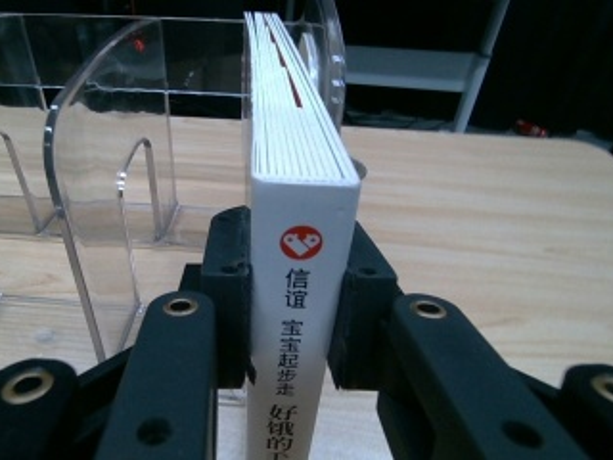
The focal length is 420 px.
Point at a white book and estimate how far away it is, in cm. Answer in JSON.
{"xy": [301, 181], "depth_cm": 6.6}
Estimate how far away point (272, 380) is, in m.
0.087
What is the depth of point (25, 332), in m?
0.210
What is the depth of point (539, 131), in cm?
180.3
